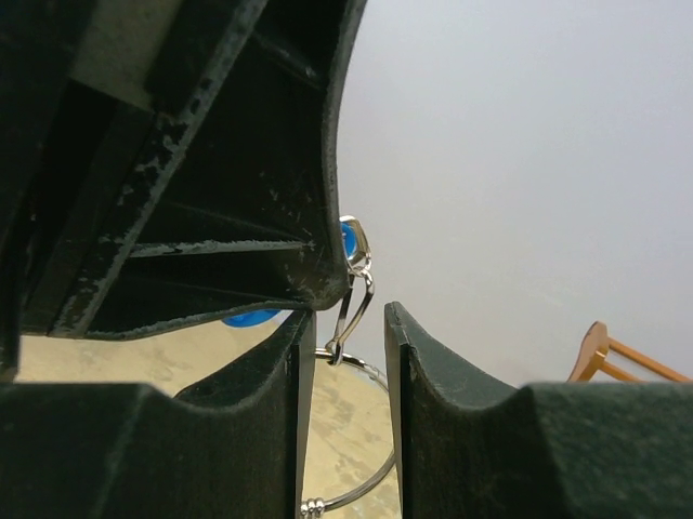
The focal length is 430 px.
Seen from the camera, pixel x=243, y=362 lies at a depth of 9.1cm.
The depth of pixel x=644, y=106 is 55.7cm.
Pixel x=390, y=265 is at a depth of 77.1cm.
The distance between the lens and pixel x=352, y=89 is 74.8cm.
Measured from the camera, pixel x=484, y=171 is 66.9cm away.
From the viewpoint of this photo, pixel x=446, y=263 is 72.2cm away.
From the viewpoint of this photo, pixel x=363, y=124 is 75.1cm away.
